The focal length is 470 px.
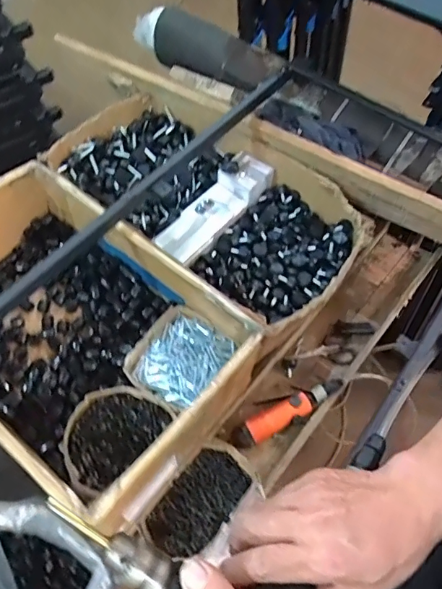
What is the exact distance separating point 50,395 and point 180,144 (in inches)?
23.60

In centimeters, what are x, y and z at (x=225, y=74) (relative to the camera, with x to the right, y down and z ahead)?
(1.0, -49.0, 105.3)

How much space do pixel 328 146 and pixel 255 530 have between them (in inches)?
29.43

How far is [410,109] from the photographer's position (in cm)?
195.3

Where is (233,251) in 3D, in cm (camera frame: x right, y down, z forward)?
(2.4, -8.3, 91.0)

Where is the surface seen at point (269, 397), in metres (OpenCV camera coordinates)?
(0.088, 0.185, 0.852)

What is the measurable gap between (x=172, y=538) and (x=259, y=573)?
364 mm

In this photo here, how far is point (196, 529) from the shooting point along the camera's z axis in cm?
67.4

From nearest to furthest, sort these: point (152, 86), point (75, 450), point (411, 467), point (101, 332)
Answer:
point (411, 467) → point (75, 450) → point (101, 332) → point (152, 86)

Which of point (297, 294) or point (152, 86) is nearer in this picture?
point (297, 294)

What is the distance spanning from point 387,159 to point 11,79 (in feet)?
3.686

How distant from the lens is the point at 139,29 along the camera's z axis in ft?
3.848

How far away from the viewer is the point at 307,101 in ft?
3.256

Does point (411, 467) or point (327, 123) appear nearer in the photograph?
point (411, 467)

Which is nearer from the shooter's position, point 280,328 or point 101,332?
point 280,328

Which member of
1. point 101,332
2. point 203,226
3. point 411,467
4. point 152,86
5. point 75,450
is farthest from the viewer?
point 152,86

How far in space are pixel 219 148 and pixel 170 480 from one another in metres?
0.685

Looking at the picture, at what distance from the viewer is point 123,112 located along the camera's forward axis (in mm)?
1034

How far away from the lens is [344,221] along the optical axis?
2.953 ft

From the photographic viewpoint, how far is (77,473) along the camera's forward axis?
0.662 m

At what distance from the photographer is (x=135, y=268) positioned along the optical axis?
858mm

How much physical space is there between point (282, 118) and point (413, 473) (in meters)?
0.769

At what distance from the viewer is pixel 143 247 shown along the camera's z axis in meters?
0.760
